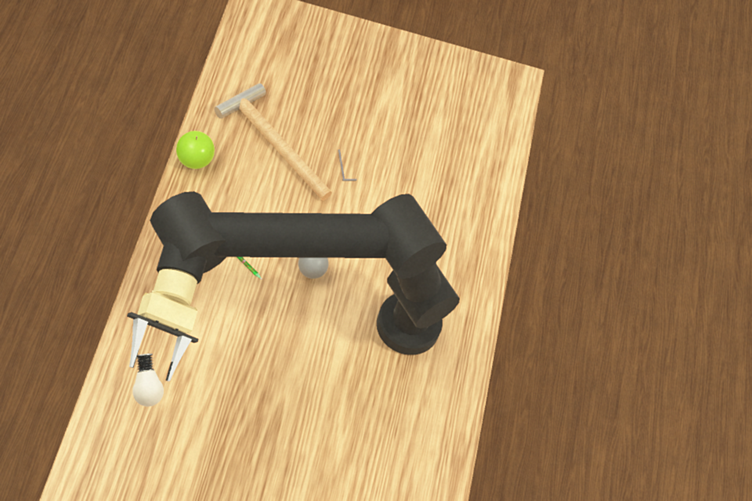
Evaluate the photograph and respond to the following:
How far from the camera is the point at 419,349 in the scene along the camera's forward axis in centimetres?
227.6

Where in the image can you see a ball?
[313, 267]

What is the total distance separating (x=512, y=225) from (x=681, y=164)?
1353 millimetres

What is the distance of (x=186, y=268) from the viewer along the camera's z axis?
188.9cm

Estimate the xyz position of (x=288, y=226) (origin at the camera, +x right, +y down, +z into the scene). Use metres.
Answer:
(-0.134, -0.037, 1.919)

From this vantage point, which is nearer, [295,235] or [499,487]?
[295,235]

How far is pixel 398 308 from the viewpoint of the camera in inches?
88.41

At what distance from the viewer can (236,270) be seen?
7.618 ft

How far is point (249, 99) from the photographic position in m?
2.51

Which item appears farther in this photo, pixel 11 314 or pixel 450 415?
pixel 11 314

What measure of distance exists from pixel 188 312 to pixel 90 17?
75.13 inches

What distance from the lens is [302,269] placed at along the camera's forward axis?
2.31 m

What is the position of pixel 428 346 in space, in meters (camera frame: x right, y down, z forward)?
(0.096, 0.175, 2.283)

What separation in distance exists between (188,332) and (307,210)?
582 mm

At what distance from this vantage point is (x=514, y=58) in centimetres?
377.3

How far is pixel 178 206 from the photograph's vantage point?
1.91 m

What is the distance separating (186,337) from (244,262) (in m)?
0.44

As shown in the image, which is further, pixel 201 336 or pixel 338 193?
pixel 338 193
